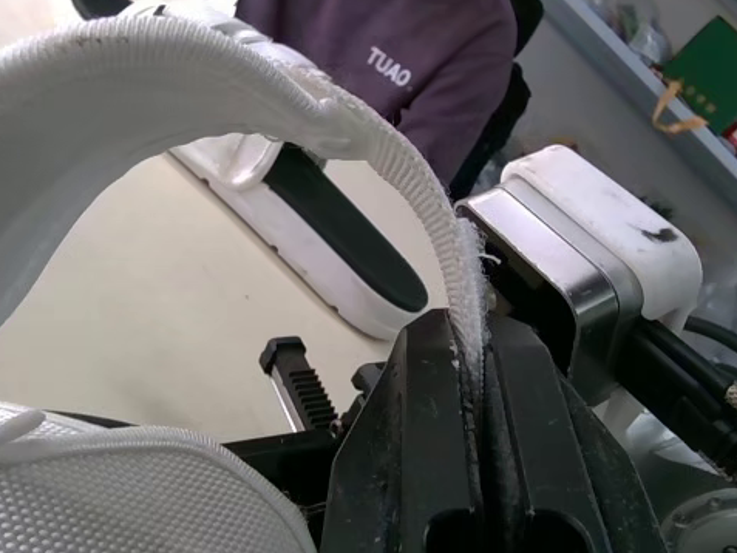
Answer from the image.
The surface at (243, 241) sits thirty-one centimetres from the camera.
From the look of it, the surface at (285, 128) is eight centimetres from the camera.
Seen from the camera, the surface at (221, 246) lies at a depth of thirty centimetres.
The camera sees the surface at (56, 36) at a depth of seven centimetres.
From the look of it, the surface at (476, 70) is eighty-four centimetres from the camera.
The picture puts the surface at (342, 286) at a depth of thirty-two centimetres.
